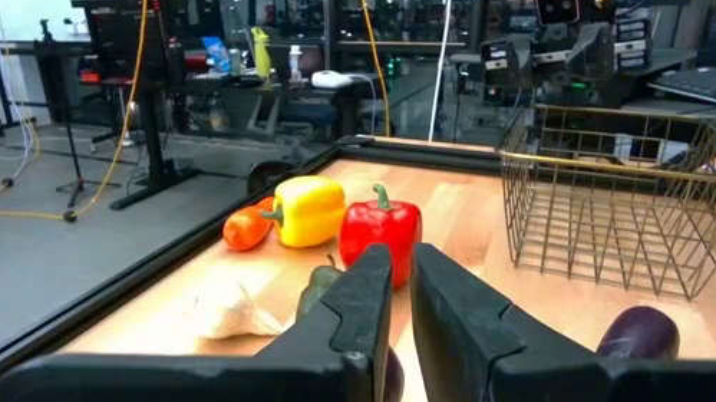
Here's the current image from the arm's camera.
Q1. The spot at (x=211, y=307) further away than the spot at (x=6, y=121)? Write 1 for yes and 0 for no.
A1. 0

Q2. Identify whichever of the spot at (x=104, y=58) and the spot at (x=454, y=276) lies farther from the camera. Tell me briefly.
A2. The farther one is the spot at (x=104, y=58).

Q3. Give the 3D distance separating the spot at (x=345, y=35) and the spot at (x=99, y=46). Tell me briefly.
A3. My estimate is 141cm.

Q4. Give me the range from the camera to the spot at (x=39, y=7). Tell me briefly.
A4. It's about 272cm away.

Q5. What distance separates the spot at (x=99, y=46) from the camera? Tell me briefly.
A5. 197cm from the camera.

Q6. Looking at this photo, what's the depth of the spot at (x=345, y=35)? Tell me briefly.
A6. It's 285cm away.

Q7. What distance separates the spot at (x=39, y=7) from the spot at (x=454, y=276)? Tell me briefly.
A7. About 347cm.

